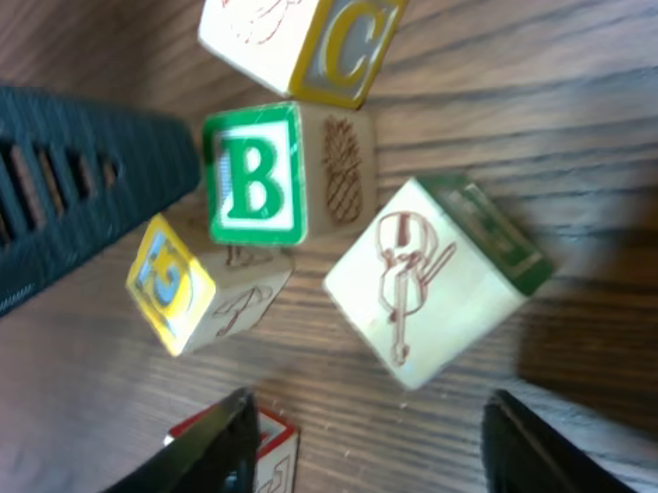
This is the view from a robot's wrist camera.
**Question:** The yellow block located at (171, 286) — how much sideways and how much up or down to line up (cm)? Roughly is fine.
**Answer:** Left: 5 centimeters, then up: 1 centimeter

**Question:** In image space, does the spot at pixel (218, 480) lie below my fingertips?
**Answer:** Yes

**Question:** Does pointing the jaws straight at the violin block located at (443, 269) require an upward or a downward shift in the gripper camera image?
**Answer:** Up

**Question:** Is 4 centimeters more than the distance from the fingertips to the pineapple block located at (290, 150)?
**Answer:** No

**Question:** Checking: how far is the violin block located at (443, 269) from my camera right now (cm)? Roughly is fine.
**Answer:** 8 centimeters

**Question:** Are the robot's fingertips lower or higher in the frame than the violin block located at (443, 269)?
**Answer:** Lower

